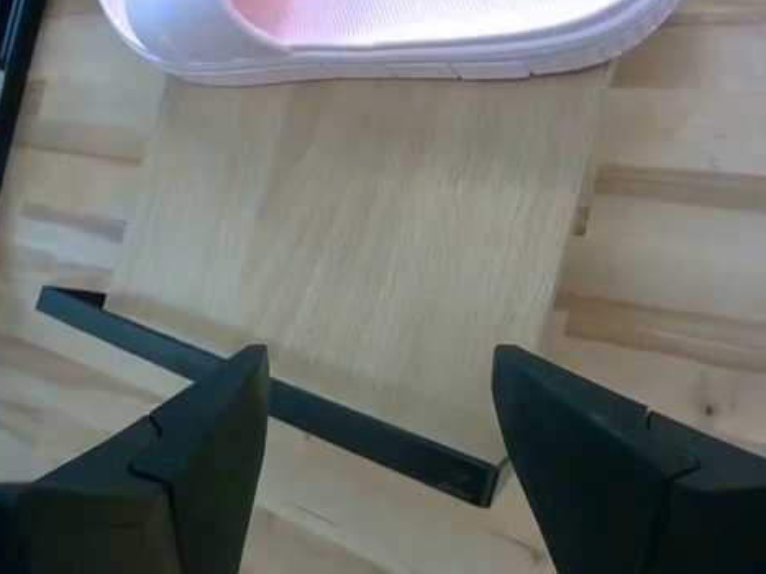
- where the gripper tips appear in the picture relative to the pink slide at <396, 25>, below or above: below
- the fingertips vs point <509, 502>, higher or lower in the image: higher
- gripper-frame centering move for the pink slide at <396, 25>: 0.007 metres to the right; 0.073 metres up
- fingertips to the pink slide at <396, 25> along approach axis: 0.109 metres
